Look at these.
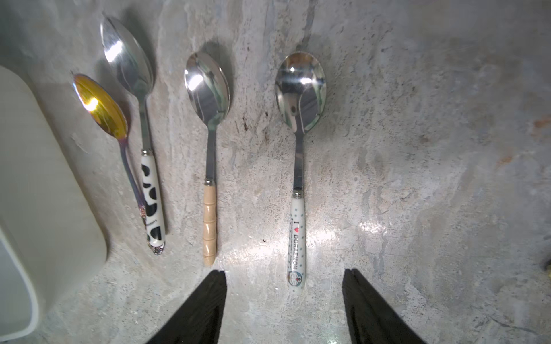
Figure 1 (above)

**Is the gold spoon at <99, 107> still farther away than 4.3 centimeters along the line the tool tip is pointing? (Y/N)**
Y

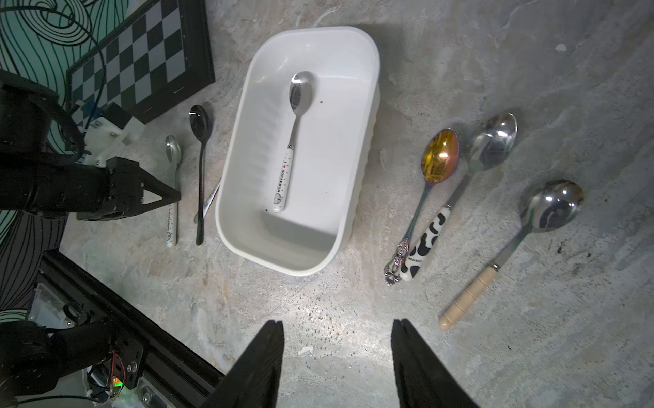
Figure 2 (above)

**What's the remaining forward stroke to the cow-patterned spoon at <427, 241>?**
12.9 centimeters

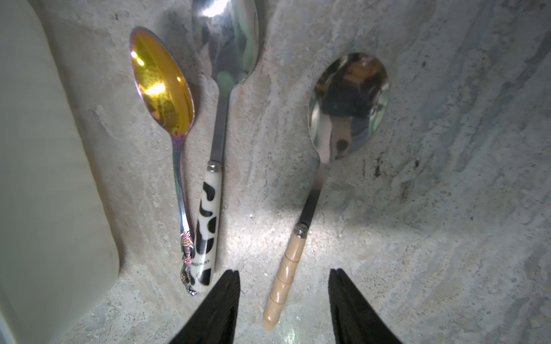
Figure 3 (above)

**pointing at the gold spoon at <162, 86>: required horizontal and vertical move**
left 6.1 centimeters / up 8.0 centimeters

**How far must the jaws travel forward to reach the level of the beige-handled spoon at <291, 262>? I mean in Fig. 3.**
2.0 centimeters

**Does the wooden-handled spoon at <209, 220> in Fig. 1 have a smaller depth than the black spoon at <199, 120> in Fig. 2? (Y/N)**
Y

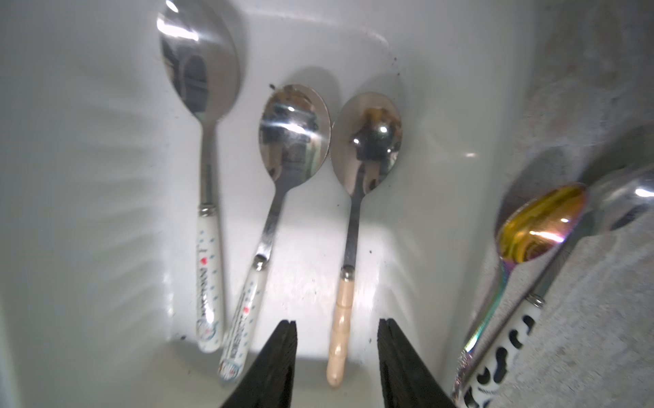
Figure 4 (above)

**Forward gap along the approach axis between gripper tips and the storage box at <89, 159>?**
2.8 centimeters

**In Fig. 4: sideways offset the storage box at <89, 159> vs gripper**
left 10.0 centimeters

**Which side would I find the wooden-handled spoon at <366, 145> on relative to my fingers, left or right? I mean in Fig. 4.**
right

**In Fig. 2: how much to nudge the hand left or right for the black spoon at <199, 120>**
left 21.2 centimeters

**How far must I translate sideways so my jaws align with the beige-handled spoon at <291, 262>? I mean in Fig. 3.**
right 0.7 centimeters

